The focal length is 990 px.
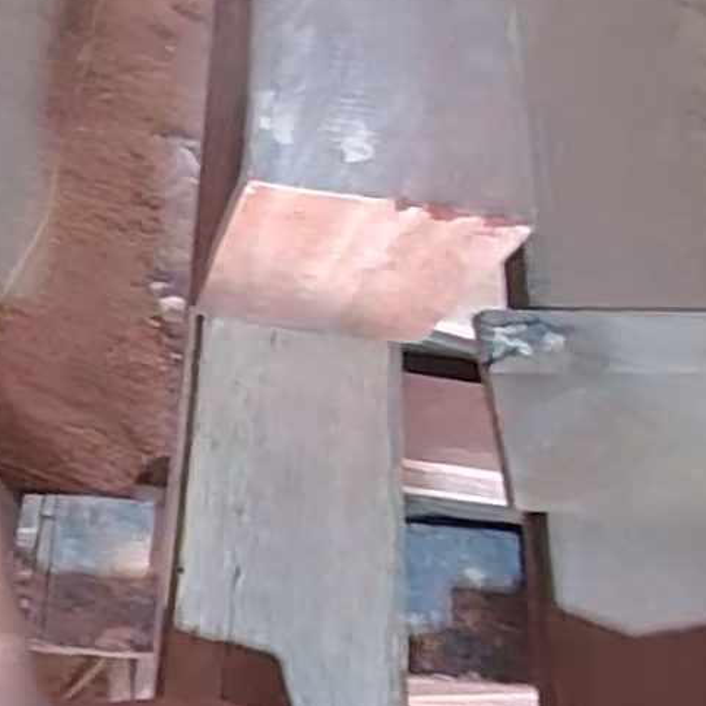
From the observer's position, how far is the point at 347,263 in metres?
0.472

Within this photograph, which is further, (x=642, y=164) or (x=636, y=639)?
(x=642, y=164)

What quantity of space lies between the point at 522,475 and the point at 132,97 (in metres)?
1.098

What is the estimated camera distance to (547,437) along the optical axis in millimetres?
564

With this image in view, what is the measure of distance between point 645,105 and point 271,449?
380 mm

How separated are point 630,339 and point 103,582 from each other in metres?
0.327

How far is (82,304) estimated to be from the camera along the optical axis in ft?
4.378

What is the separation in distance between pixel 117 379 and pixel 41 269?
0.194 metres

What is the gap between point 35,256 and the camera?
1348 millimetres

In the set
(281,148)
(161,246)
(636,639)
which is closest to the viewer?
(281,148)

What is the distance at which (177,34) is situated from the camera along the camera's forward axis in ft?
4.898

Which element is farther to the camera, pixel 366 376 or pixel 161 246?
pixel 161 246

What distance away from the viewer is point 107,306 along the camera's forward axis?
134.4cm

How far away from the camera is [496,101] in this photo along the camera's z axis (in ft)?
1.464

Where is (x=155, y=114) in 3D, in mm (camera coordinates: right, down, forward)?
(-301, -363, 1458)

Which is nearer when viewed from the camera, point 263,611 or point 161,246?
point 263,611

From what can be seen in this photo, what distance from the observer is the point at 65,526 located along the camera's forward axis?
0.533 meters

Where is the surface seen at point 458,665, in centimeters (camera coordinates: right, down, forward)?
(5.2, 16.1, 56.3)

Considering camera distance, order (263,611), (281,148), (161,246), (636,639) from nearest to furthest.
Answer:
(281,148) → (263,611) → (636,639) → (161,246)

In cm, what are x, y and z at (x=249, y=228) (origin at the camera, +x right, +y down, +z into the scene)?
(-4.7, -5.6, 44.1)

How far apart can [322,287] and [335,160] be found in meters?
0.097

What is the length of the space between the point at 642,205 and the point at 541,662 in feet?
4.100

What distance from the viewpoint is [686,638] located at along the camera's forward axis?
0.558 metres
